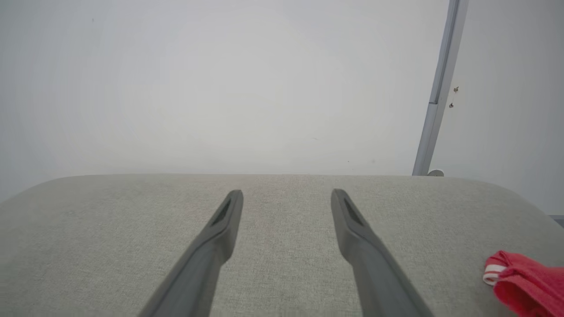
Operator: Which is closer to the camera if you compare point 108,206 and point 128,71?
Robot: Point 108,206
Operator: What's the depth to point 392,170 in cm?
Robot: 57.9 centimeters
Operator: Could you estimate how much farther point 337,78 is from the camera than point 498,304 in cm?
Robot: 30.7 centimeters
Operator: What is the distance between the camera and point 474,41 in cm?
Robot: 42.8 centimeters
